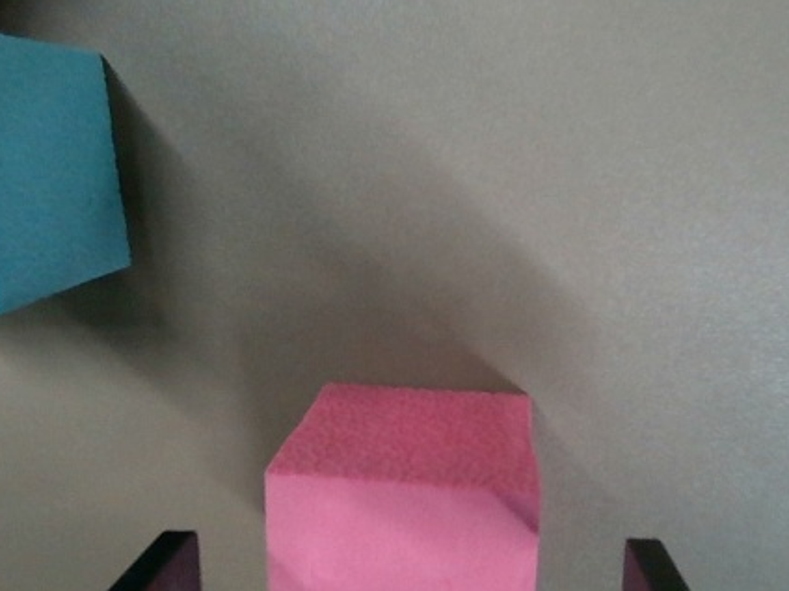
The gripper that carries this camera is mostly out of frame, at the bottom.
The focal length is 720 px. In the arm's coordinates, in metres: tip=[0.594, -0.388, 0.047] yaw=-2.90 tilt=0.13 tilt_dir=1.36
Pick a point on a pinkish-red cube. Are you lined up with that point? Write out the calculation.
Pinkish-red cube: at (402, 549)
Spot straight below the gripper: (412, 575)
Gap right in the picture ≈ -0.001 m
Gap up in the picture ≈ 0.011 m
Picture right, in the arm's axes = (cos(yaw), sin(yaw)) = (cos(-2.90), sin(-2.90)) = (-0.971, -0.239)
Picture up, in the arm's axes = (-sin(yaw), cos(yaw)) = (0.239, -0.971)
Move = gap right · picture right + gap up · picture up = -0.001 · (-0.971, -0.239) + 0.011 · (0.239, -0.971) = (0.004, -0.010) m
New position = tip + move = (0.594, -0.388) + (0.004, -0.010) = (0.598, -0.398) m
Distance to move = √(0.004² + (-0.010)²) = 0.011 m
Lined up (within 0.02 m)? 0.011 < 0.02, so yes
